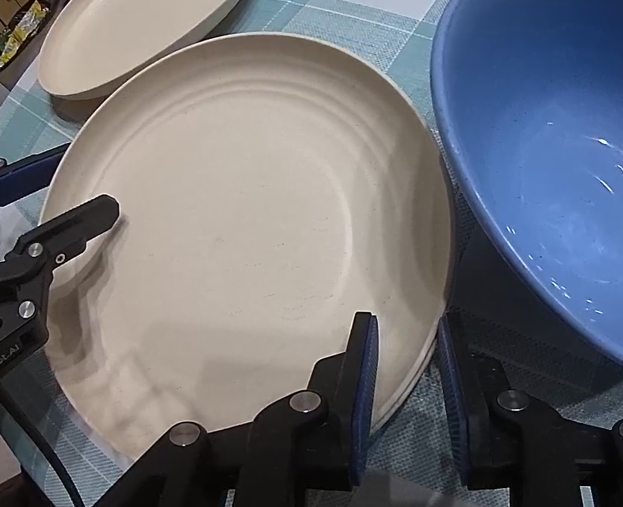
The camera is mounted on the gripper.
the spot at pixel (87, 75) or the spot at pixel (485, 76) farther away - the spot at pixel (87, 75)
the spot at pixel (413, 88) depth estimate - 7.5 inches
the spot at pixel (123, 309) camera distance - 7.0 inches
the spot at pixel (213, 81)–the spot at pixel (413, 88) distance - 4.1 inches
camera depth of the spot at pixel (605, 133) - 5.6 inches
camera-to-spot at pixel (213, 81) distance - 7.6 inches
the spot at pixel (381, 368) depth - 5.4 inches
